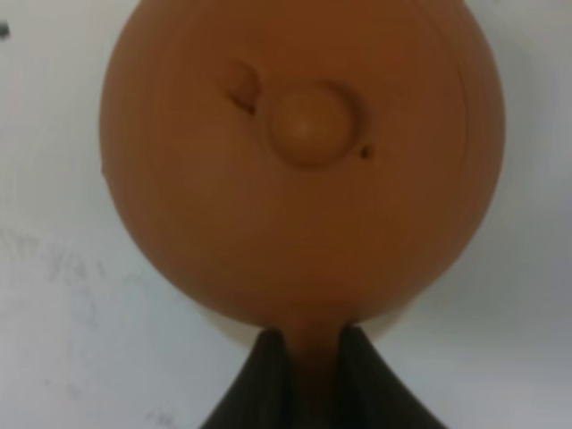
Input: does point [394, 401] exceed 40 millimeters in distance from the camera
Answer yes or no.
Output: Yes.
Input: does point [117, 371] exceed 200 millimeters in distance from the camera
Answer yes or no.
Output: Yes.
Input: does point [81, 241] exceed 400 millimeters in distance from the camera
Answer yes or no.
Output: No.
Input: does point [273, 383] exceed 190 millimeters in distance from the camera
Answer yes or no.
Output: No.
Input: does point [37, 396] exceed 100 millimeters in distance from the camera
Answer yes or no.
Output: Yes.
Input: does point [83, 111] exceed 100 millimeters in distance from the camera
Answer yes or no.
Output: Yes.
